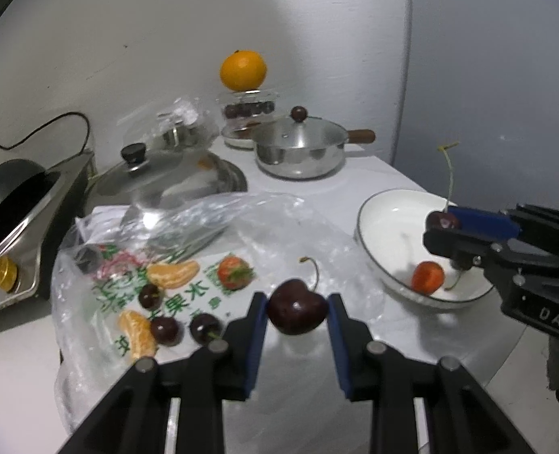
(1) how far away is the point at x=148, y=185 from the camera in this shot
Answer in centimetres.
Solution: 30.0
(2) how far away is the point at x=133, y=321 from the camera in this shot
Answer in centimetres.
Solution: 18.2
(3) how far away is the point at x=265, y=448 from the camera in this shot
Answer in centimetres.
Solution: 12.3
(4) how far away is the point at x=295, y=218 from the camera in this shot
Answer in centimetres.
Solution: 24.7
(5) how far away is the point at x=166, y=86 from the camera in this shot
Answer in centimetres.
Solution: 48.5
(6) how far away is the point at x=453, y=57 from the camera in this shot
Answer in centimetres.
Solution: 32.5
